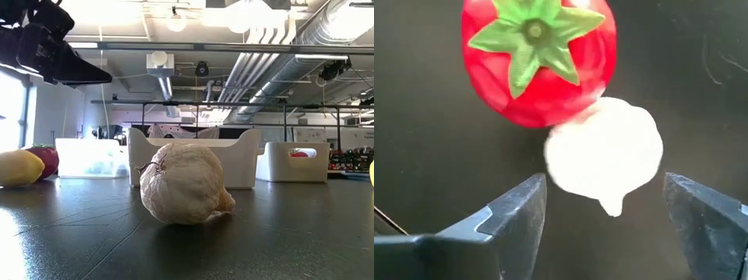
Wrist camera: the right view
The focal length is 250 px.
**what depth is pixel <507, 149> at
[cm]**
16.1

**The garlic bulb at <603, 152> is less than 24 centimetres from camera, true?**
yes

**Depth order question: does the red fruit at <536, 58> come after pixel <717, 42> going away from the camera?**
no

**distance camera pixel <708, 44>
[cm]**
14.0

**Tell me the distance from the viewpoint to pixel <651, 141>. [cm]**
11.6

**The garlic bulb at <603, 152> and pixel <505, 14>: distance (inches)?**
2.6

